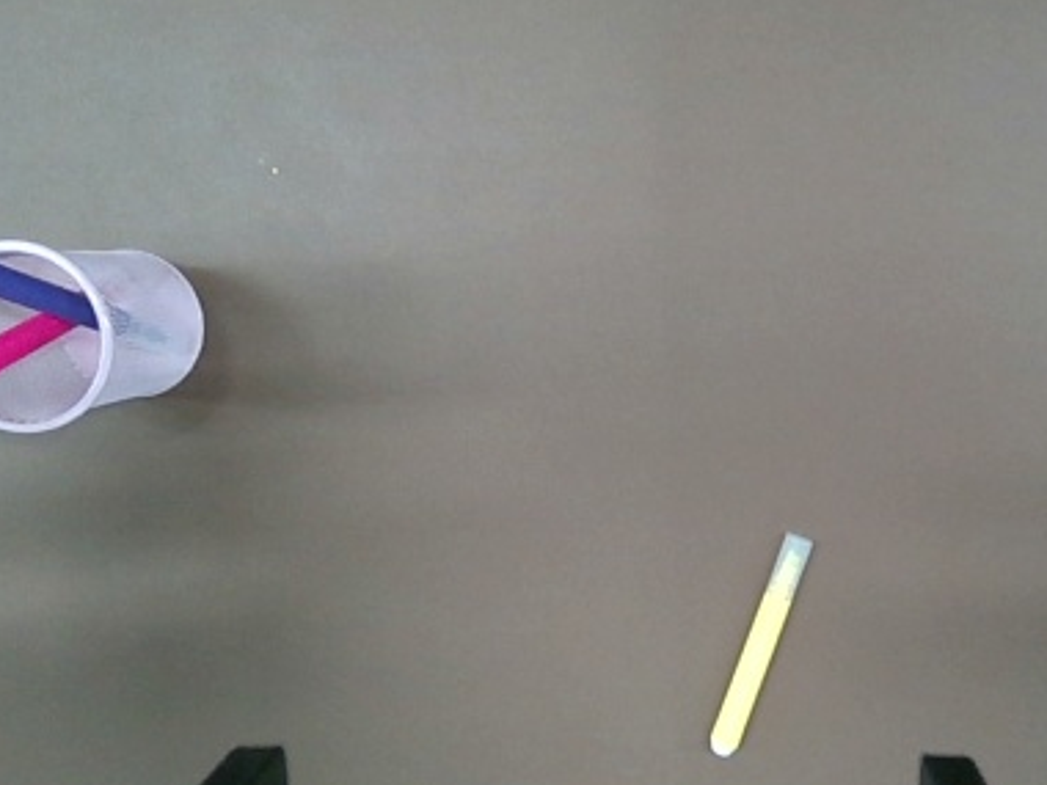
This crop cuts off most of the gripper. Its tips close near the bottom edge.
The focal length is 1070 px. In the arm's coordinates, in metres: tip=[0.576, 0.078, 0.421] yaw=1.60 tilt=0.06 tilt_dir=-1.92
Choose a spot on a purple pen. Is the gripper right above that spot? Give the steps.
Purple pen: pixel (9, 285)
Where the gripper would land: (701, 425)
Error right in the picture ≈ -0.306 m
Error up in the picture ≈ 0.080 m
Picture right, in the arm's axes = (cos(yaw), sin(yaw)) = (cos(1.60), sin(1.60)) = (-0.029, 1.000)
Picture up, in the arm's axes = (-sin(yaw), cos(yaw)) = (-1.000, -0.029)
Move = error right × picture right + error up × picture up = -0.306 × (-0.029, 1.000) + 0.080 × (-1.000, -0.029) = (-0.071, -0.308) m
Target = tip + move = (0.576, 0.078) + (-0.071, -0.308) = (0.505, -0.230) m
Distance to move = √((-0.071)² + (-0.308)²) = 0.316 m
Lined up (within 0.02 m)? 0.316 ≥ 0.02, so no
